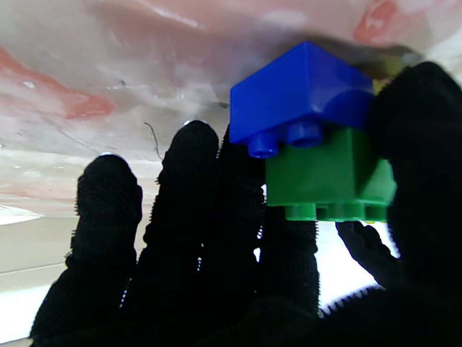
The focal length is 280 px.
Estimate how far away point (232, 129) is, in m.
0.091
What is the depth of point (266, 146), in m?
0.084
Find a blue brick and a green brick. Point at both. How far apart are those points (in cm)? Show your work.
Blue brick: at (308, 92), depth ≈ 6.9 cm
Green brick: at (331, 184), depth ≈ 7.9 cm
Difference across the image ≈ 2.6 cm
Depth difference = 7.9 − 6.9 = 1.0 cm
Total distance = √(difference across the image² + depth difference²) = √(2.6² + 1.0²) = 2.8 cm
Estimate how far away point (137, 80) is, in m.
0.091
